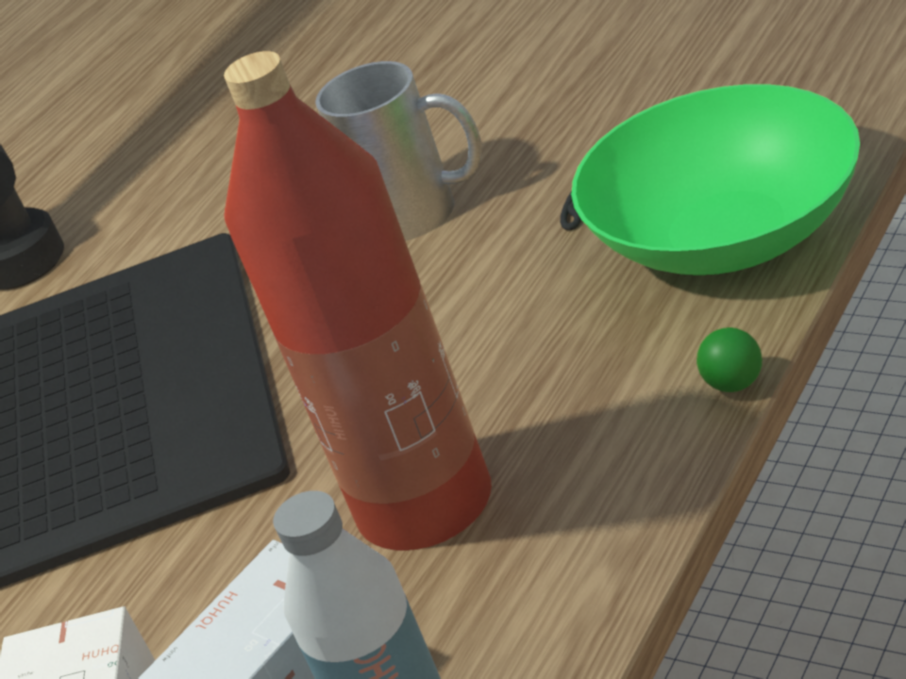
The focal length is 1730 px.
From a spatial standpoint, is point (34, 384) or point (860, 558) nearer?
point (34, 384)

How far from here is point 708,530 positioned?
0.986m

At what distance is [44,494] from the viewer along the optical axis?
1.155 metres

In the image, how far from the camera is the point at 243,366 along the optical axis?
1.210m

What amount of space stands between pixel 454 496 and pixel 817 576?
0.989 metres

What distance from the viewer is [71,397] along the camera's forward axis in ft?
4.058

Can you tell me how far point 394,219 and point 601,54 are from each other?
553 millimetres

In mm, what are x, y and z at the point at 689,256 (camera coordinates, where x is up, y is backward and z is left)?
(53, -1102, -151)

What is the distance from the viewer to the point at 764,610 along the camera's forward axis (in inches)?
74.44

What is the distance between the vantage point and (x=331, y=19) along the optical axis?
1.637 metres

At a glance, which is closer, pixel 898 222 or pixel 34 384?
pixel 34 384

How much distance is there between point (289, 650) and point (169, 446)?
0.289m

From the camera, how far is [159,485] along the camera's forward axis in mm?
1131

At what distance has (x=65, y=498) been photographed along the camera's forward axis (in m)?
1.146

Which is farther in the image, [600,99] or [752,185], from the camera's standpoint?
[600,99]

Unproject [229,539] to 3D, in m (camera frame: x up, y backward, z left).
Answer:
(-0.126, -1.087, 0.140)

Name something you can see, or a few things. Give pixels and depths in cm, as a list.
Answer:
- bottle [350, 316]: 92.9 cm
- mug [400, 139]: 125.3 cm

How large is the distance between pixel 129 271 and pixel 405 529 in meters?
0.433
